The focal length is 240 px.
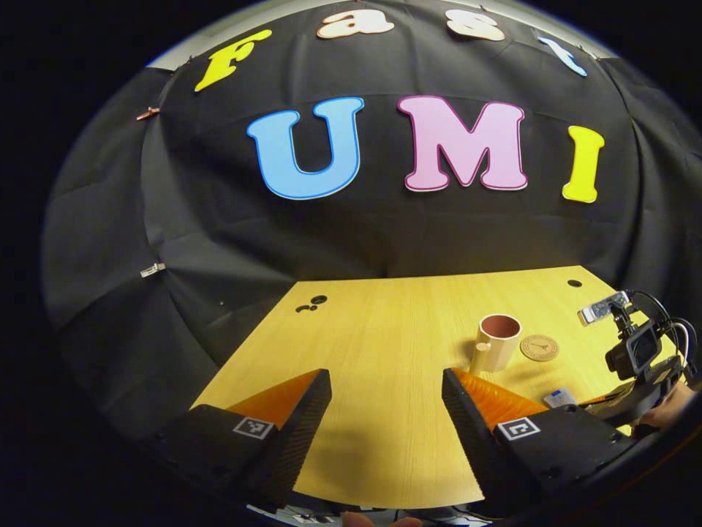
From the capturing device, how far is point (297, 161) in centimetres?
57.5

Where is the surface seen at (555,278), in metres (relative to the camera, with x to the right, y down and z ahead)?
(0.678, 0.054, 0.562)

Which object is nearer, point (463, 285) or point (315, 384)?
point (315, 384)

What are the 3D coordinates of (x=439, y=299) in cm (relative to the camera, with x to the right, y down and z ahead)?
(24.1, 11.4, 60.4)

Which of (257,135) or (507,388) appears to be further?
(257,135)

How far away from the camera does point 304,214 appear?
657mm

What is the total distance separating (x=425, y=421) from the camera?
0.271 m

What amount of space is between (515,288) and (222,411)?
29.11 inches

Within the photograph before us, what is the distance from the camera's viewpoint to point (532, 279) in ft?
1.936

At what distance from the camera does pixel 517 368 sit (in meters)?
0.315

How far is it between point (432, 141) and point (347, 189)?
266 mm

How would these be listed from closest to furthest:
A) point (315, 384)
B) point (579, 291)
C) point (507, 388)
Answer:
point (315, 384) → point (507, 388) → point (579, 291)

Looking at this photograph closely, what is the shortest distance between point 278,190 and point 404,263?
0.447 meters

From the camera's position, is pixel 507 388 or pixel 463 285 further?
pixel 463 285

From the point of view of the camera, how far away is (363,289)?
2.386 ft

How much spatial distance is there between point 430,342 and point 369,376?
15.8cm

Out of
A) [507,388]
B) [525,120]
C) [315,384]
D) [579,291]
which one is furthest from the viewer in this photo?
[579,291]

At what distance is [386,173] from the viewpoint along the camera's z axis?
1.850 feet

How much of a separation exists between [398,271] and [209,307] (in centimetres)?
69.3

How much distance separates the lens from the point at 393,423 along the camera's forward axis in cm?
28.3

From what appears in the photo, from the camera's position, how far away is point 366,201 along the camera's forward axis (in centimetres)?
61.4

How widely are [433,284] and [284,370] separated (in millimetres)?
509

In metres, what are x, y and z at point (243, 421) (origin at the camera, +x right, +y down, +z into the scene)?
(-0.049, 0.073, 0.069)
